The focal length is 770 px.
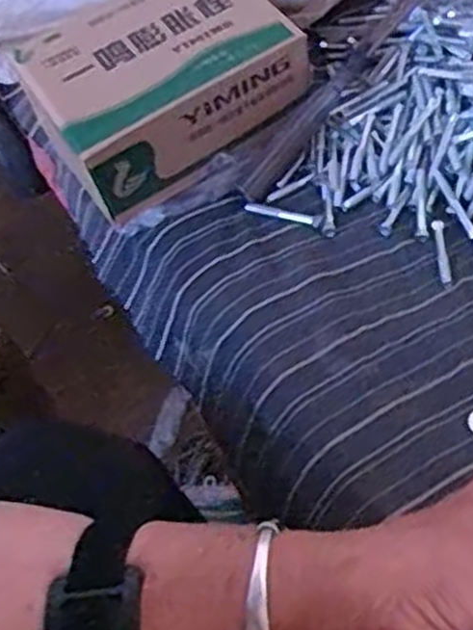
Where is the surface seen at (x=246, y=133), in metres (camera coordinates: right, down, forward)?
(0.007, -0.137, 0.567)

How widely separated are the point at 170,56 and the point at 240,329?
202 mm

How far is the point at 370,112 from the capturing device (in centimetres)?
56.7

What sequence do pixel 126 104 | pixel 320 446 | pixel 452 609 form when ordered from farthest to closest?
pixel 126 104 → pixel 320 446 → pixel 452 609

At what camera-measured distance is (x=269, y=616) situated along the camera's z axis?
310 mm

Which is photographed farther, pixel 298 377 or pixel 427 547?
pixel 298 377

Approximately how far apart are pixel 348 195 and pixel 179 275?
0.433 feet

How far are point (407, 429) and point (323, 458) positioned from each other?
4.9cm

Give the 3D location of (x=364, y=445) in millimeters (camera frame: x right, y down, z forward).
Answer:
(71, 71, 431)

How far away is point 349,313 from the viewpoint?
478 mm

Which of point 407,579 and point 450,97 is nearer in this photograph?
point 407,579

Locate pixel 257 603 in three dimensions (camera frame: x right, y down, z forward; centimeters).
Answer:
(0.9, 10.8, 31.2)

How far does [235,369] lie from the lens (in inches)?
19.30

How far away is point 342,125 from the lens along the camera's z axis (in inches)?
22.24

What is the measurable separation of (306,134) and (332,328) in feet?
0.554

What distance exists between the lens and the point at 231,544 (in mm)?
321

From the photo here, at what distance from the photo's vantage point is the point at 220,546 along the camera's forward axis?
32.1 centimetres

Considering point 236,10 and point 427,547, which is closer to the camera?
point 427,547

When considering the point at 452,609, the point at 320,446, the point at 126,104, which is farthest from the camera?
the point at 126,104

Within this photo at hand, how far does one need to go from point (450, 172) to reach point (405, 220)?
51 mm

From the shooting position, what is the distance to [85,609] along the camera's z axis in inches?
12.43

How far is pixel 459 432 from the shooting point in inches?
16.78

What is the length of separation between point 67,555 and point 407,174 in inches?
13.41
